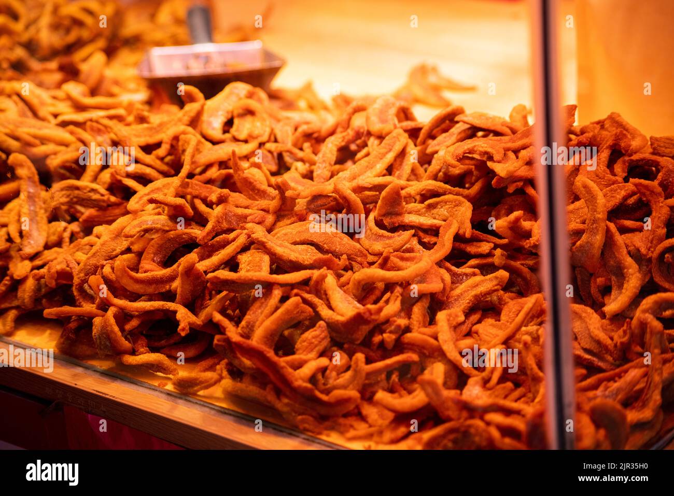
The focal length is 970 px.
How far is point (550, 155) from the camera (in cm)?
48.5
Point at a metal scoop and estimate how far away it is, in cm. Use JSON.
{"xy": [208, 62], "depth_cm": 102.4}
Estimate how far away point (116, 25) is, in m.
1.211
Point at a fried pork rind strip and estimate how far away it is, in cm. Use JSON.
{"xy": [30, 206], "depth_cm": 76.3}
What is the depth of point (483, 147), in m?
0.695
